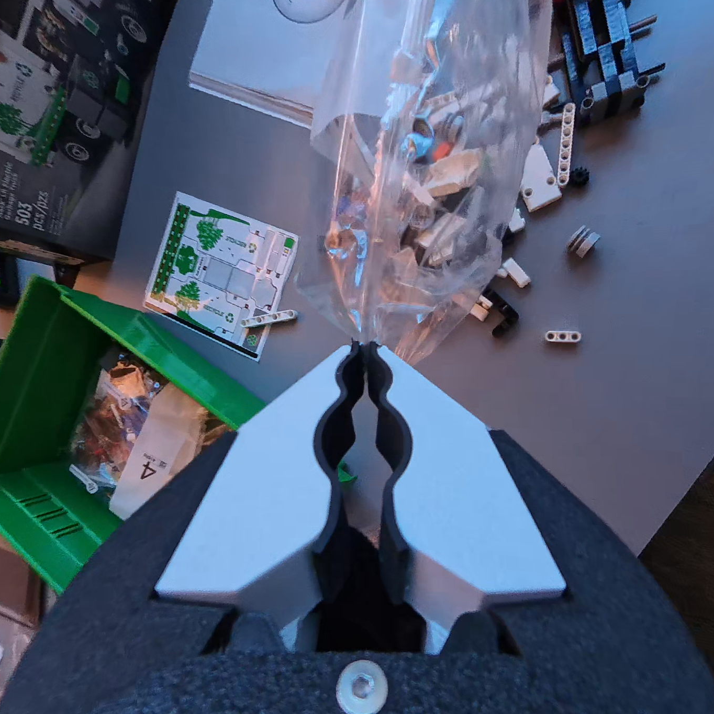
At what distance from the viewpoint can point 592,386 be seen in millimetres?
300

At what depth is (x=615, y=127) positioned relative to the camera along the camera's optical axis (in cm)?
30.5

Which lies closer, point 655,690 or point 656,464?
point 655,690

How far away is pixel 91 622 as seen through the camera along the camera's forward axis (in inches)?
2.27

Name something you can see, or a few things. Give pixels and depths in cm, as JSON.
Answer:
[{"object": "sticker sheet", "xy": [220, 274], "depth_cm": 41.1}, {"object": "partly built dark model", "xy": [601, 40], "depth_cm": 30.4}, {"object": "green bin", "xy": [46, 382], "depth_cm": 39.8}, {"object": "instruction booklet", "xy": [269, 2], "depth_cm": 39.8}]

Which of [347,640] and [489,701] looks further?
[347,640]

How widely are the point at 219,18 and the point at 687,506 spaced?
3.836 feet

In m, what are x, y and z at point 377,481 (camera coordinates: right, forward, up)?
(0.019, 0.350, -0.110)

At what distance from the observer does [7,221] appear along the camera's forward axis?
0.365 meters

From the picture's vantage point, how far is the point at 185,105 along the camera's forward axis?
43.1 cm

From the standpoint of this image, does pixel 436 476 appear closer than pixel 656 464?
Yes

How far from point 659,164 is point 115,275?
48.5cm

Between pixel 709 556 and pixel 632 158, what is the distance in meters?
0.994

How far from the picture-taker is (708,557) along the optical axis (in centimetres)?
86.0

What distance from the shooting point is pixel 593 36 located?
0.294 meters

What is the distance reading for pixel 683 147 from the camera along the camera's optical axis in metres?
0.290

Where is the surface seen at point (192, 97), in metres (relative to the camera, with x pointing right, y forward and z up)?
(-0.153, 0.428, 0.239)

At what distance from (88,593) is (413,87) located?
0.138 m
